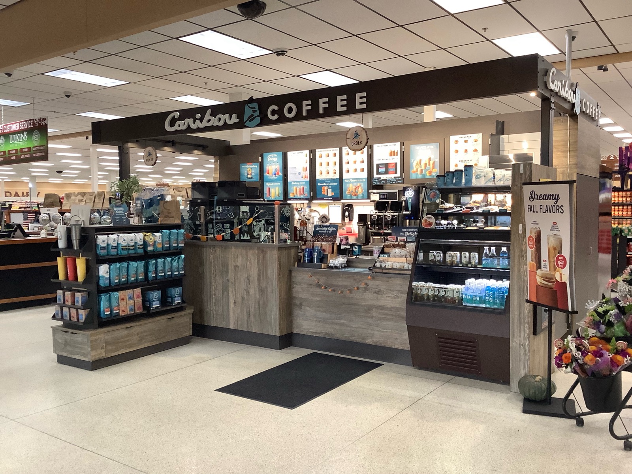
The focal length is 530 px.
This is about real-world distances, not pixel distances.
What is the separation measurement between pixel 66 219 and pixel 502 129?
6247 millimetres

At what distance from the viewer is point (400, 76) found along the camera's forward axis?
5066mm

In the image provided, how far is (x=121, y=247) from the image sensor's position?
554 cm

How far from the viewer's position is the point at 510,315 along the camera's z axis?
4445 millimetres

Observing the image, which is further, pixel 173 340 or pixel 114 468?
pixel 173 340

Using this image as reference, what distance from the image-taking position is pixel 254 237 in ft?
20.9

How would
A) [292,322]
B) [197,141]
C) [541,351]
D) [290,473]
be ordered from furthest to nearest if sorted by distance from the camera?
1. [197,141]
2. [292,322]
3. [541,351]
4. [290,473]

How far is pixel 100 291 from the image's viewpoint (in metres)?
5.41

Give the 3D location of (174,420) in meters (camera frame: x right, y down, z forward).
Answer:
(-1.05, 1.37, 3.91)

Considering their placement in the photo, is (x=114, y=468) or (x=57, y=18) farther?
(x=57, y=18)

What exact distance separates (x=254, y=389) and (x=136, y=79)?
6465 mm

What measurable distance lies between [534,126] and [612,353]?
16.2 ft

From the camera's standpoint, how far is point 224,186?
668 cm

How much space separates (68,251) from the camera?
18.1ft

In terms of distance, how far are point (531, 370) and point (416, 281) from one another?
124 centimetres

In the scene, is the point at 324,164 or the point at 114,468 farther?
the point at 324,164

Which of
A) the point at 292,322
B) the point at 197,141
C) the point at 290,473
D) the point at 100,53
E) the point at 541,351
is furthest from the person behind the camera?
the point at 197,141

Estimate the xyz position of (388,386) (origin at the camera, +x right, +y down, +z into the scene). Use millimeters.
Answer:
(641, 1318, 4641)

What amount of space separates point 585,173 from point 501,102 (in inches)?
203

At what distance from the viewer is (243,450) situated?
3.39m

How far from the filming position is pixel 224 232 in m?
6.57

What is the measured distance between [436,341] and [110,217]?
3.64 metres

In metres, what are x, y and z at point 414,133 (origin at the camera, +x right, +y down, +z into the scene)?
(1.67, -1.76, 8.93)
